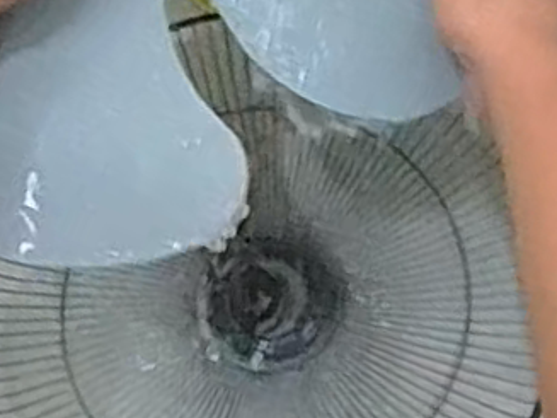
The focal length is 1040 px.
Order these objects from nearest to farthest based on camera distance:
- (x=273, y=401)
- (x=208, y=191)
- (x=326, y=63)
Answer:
(x=208, y=191) → (x=326, y=63) → (x=273, y=401)

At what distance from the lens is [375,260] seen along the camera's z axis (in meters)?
0.753

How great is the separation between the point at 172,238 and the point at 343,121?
0.116 m

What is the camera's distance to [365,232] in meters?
0.760

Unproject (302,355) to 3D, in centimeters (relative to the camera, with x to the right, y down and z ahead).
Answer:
(1.7, 10.4, 74.1)

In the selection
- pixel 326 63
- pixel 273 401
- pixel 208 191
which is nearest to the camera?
pixel 208 191

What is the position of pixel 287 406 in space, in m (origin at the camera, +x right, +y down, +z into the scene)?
(0.006, 0.139, 0.730)

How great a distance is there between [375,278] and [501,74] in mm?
327

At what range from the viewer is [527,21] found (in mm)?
443

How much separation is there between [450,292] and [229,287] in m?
0.159

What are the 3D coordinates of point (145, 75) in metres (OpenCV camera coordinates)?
(-0.056, -0.057, 0.451)

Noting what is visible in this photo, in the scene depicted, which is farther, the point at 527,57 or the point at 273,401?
the point at 273,401

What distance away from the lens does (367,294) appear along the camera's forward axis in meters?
0.748

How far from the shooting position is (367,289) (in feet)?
2.457

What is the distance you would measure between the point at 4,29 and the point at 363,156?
0.373 metres

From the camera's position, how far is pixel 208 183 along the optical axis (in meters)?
0.434

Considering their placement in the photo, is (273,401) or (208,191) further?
(273,401)

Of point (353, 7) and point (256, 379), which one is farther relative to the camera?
point (256, 379)

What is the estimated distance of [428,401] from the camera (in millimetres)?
715

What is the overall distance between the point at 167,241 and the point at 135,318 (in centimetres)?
33.3

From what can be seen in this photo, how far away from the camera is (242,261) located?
0.759 m

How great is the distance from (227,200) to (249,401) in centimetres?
33.1

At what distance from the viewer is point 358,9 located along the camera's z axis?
1.677ft
